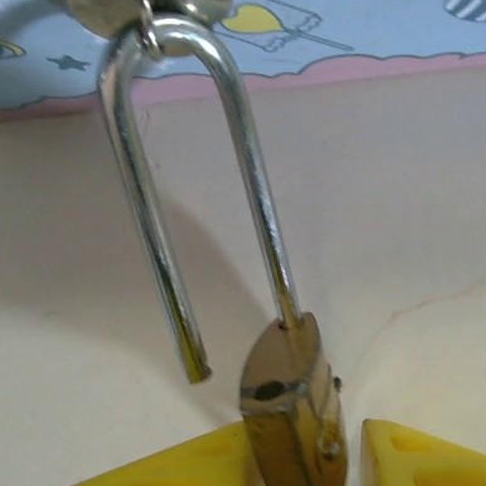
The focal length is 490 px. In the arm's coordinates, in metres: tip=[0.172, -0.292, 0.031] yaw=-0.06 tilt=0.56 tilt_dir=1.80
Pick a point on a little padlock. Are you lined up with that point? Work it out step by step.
Little padlock: at (284, 395)
Spot straight below the gripper: (312, 443)
Offset right in the image ≈ 0.001 m
Offset up in the image ≈ 0.015 m
Image right, in the arm's axes = (cos(yaw), sin(yaw)) = (cos(-0.06), sin(-0.06)) = (0.998, -0.060)
Image up, in the arm's axes = (-sin(yaw), cos(yaw)) = (0.060, 0.998)
Move = offset right × image right + offset up × image up = 0.001 × (0.998, -0.060) + 0.015 × (0.060, 0.998) = (0.002, 0.015) m
Target = tip + move = (0.172, -0.292) + (0.002, 0.015) = (0.174, -0.277) m
Length of the move = √(0.002² + 0.015²) = 0.015 m
Lined up (within 0.02 m)? 0.015 < 0.02, so yes
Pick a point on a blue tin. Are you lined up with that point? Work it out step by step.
Blue tin: at (402, 14)
Spot straight below the gripper: (312, 443)
Offset right in the image ≈ 0.019 m
Offset up in the image ≈ 0.075 m
Image right, in the arm's axes = (cos(yaw), sin(yaw)) = (cos(-0.06), sin(-0.06)) = (0.998, -0.060)
Image up, in the arm's axes = (-sin(yaw), cos(yaw)) = (0.060, 0.998)
Move = offset right × image right + offset up × image up = 0.019 × (0.998, -0.060) + 0.075 × (0.060, 0.998) = (0.023, 0.074) m
Target = tip + move = (0.172, -0.292) + (0.023, 0.074) = (0.195, -0.218) m
Length of the move = √(0.023² + 0.074²) = 0.077 m
Lined up (within 0.02 m)? 0.077 ≥ 0.02, so no
